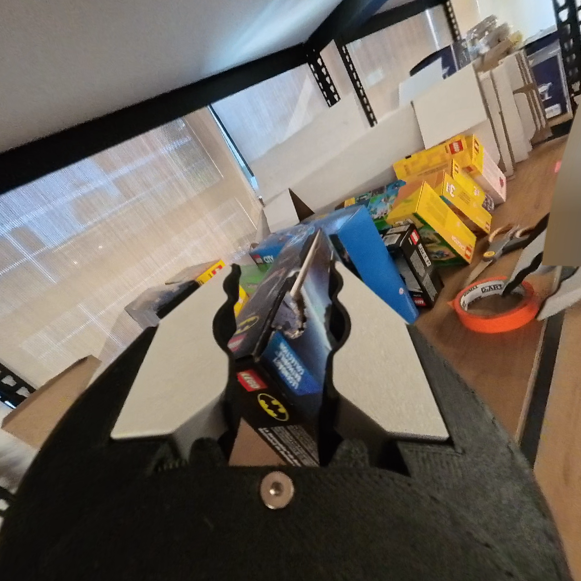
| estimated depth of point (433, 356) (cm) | 8.2 |
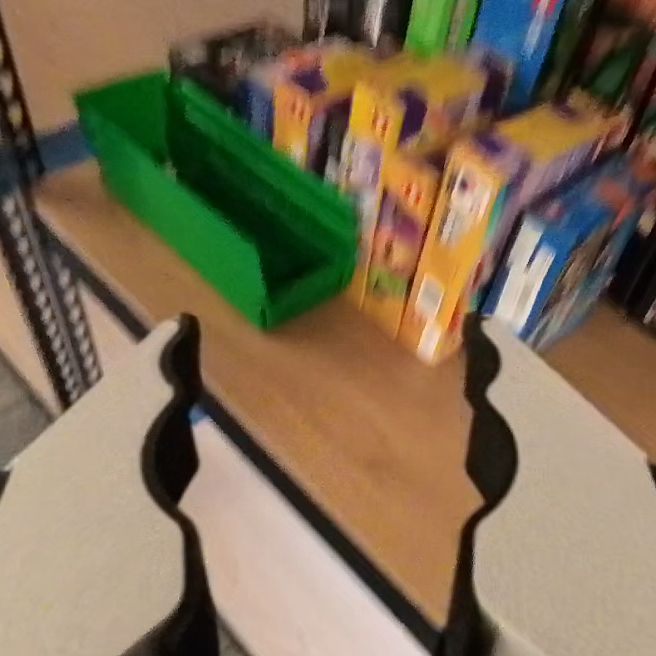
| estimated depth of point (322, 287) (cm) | 58.5 |
